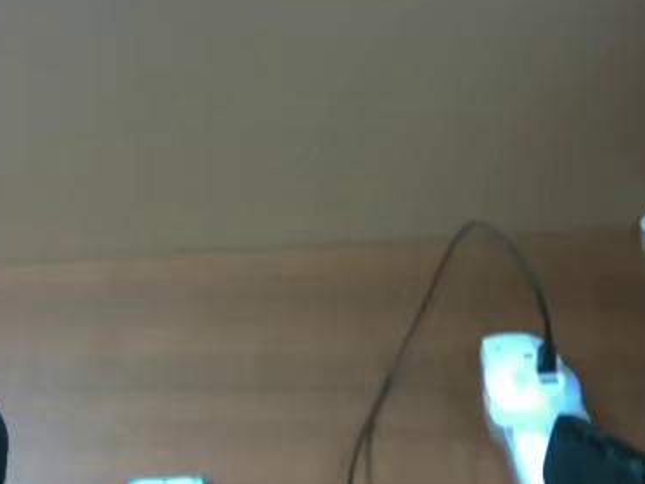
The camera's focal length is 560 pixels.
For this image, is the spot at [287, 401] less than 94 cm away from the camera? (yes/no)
Yes.
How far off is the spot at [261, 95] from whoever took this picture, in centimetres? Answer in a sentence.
Relative to the camera, the spot at [261, 95] sits at a depth of 61.5 cm.
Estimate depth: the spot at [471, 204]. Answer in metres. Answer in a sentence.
The spot at [471, 204] sits 0.688 m from the camera.
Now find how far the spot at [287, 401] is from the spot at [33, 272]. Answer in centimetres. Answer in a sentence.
In the real scene, the spot at [33, 272] and the spot at [287, 401] are separated by 43.8 cm, point to point.
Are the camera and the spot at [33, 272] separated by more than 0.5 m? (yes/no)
Yes.
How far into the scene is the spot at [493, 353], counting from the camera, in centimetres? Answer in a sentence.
From where the picture was taken, the spot at [493, 353] is about 52.4 cm away.
